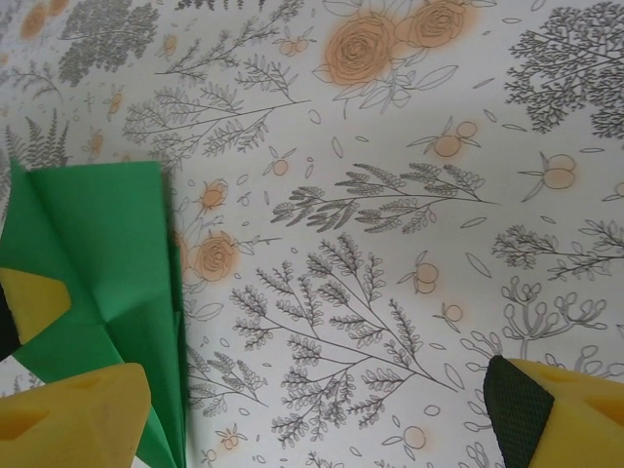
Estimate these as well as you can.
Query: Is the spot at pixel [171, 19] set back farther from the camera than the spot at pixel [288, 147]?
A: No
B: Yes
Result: B
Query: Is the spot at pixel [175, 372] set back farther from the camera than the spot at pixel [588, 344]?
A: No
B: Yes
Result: B
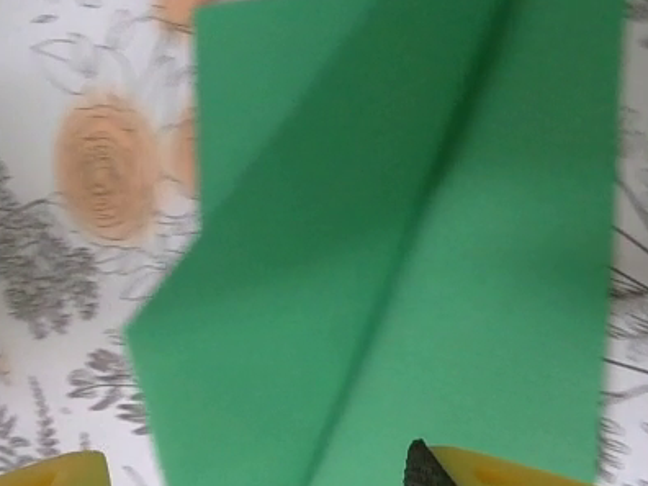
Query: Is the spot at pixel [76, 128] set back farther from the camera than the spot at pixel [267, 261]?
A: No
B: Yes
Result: B
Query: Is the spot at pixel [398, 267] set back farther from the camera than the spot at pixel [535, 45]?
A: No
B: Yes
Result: B
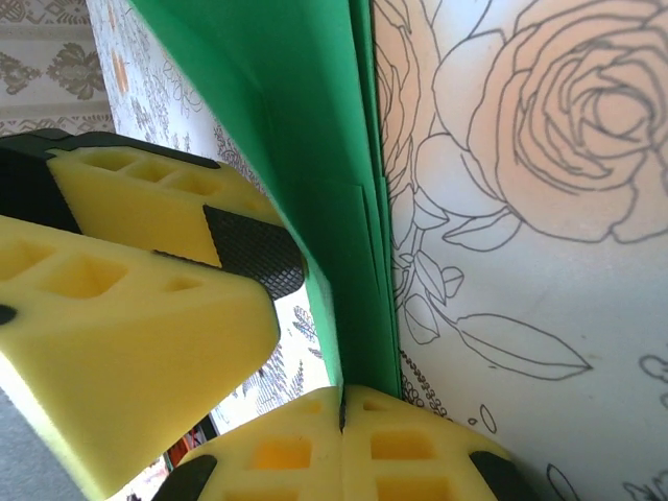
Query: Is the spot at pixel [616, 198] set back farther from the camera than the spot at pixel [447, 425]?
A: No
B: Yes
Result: A
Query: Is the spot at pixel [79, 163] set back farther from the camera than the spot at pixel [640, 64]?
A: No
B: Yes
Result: B
